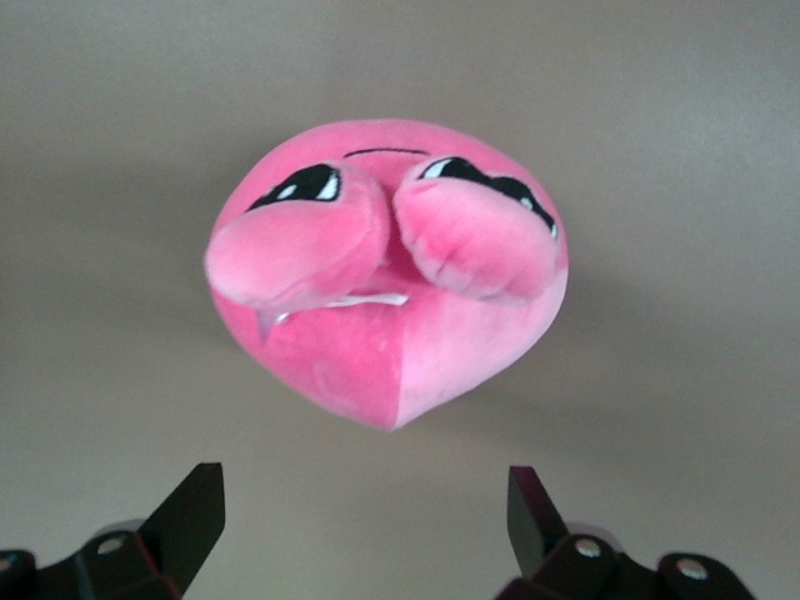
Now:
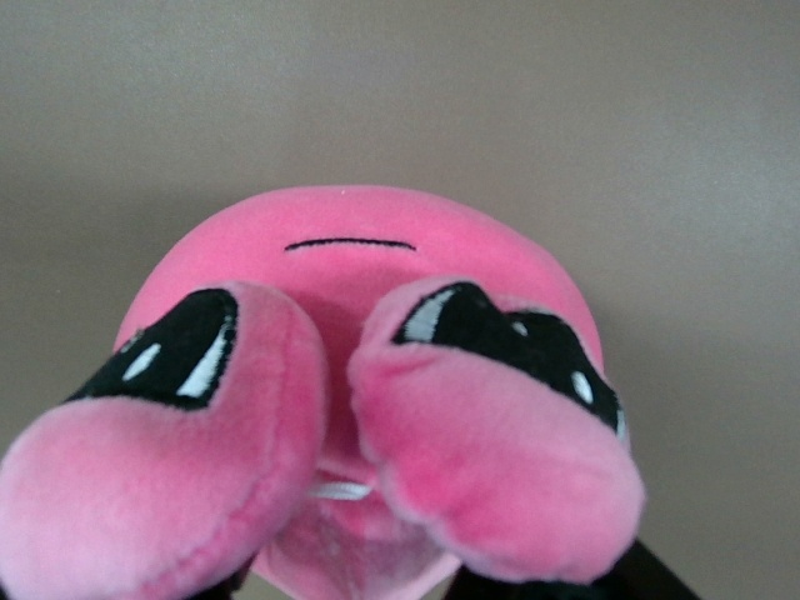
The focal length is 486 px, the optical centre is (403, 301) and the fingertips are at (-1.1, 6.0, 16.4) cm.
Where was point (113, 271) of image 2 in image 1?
[188, 198]
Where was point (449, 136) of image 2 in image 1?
[450, 85]
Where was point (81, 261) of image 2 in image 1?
[164, 191]
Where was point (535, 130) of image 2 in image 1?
[518, 79]
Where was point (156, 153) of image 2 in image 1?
[220, 102]
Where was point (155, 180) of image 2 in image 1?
[220, 125]
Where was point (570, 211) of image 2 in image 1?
[547, 144]
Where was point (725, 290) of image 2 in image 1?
[670, 205]
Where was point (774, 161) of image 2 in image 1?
[708, 101]
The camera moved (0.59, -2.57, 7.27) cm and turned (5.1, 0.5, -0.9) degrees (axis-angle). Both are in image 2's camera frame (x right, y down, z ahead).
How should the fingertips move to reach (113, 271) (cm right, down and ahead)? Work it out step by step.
Match in image 1: (188, 198)
Lens distortion: small
Corrected for the turn = (188, 198) rotated by (-5.1, -0.5, 0.9) degrees = (187, 239)
Parallax in x = 187 - 113 = 74 px
Pixels from centre = 187 - 403 = -216 px
Depth = (focal length * move right - pixels from centre * move ahead) / parallax = (486 * 0.59 - (-216) * 7.27) / 74 = (286.74 - (-1570.32)) / 74 = 1857.06 / 74 = 25.1 cm
Right of the camera: about -15.2 cm
Down from the camera: about -1.6 cm
From the fingertips = (right, down, depth) - fingertips = (-15.2, -1.6, 25.1) - (-1.1, 6.0, 16.4) = (-14.1, -7.6, 8.7) cm
Between the fingers? no
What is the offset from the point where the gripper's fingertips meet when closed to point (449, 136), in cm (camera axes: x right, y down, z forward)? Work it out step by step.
Match in image 1: (450, 85)
Lens distortion: small
Corrected for the turn = (450, 85) rotated by (-5.1, -0.5, 0.9) degrees = (447, 136)
Parallax in x = 447 - 449 = -2 px, too small to triangulate
Depth by eye: about 23.2 cm
Right of the camera = (x - centre x) * depth / focal length = (449 - 403) * 23.2 / 486 = 2.2 cm
Down from the camera = (y - centre y) * depth / focal length = (136 - 301) * 23.2 / 486 = -7.9 cm
From the fingertips = (right, down, depth) - fingertips = (2.2, -7.9, 23.2) - (-1.1, 6.0, 16.4) = (3.3, -13.9, 6.8) cm
Between the fingers? no
